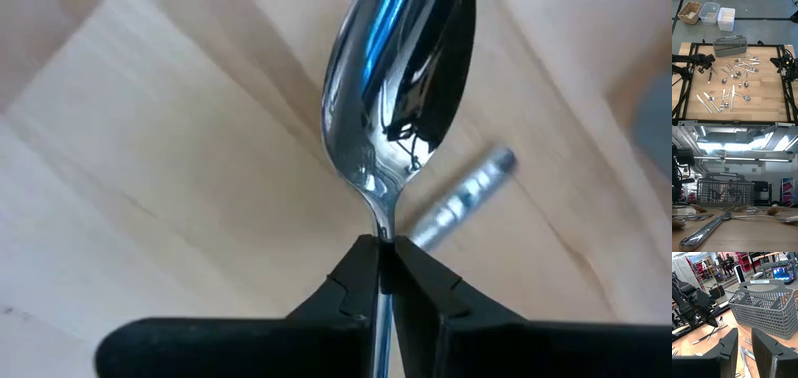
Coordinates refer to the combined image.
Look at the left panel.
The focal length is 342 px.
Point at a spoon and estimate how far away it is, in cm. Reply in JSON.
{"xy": [399, 95], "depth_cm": 9.2}
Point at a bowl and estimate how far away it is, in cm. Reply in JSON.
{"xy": [656, 123], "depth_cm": 12.9}
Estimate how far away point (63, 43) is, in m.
0.086
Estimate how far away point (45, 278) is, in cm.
10.1
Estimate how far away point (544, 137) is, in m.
0.131
